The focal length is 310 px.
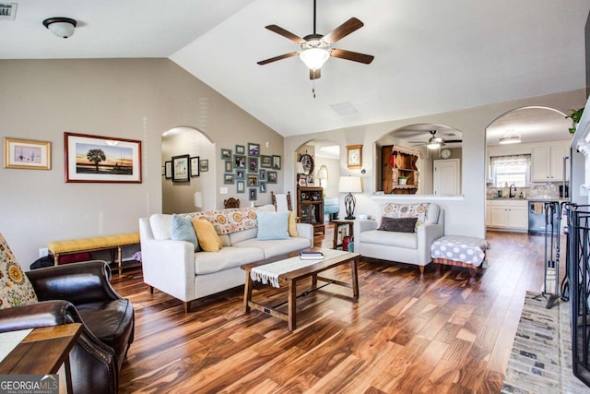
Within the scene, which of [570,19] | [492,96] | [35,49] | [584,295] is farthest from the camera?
[492,96]

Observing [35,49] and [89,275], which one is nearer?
[89,275]

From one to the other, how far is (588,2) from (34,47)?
221 inches

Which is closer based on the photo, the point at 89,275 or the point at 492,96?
the point at 89,275

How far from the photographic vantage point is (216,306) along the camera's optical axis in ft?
9.89

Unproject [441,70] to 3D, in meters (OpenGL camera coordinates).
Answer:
(1.92, 1.66, -4.07)

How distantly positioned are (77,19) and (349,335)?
3.85m

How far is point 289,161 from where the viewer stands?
7117 mm

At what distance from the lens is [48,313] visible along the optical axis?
4.26 feet

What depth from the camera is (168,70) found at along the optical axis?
5125 mm

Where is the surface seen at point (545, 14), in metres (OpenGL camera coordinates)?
(2.43, 1.77, -3.01)

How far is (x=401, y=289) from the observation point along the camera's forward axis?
348 centimetres

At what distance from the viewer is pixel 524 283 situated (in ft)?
12.0

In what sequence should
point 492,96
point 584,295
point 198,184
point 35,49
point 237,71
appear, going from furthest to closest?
point 198,184
point 237,71
point 492,96
point 35,49
point 584,295

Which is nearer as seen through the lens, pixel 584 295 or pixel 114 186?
pixel 584 295

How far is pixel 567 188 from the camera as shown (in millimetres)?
7391

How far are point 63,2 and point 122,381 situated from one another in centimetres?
306

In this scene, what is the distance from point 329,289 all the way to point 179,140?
17.1 ft

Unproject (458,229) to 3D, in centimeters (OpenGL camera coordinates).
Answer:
(258, -51, -489)

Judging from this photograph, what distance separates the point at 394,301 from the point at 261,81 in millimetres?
3991

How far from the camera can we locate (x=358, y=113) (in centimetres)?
554

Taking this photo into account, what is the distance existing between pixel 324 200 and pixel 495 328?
276 inches

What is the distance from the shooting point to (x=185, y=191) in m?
6.77
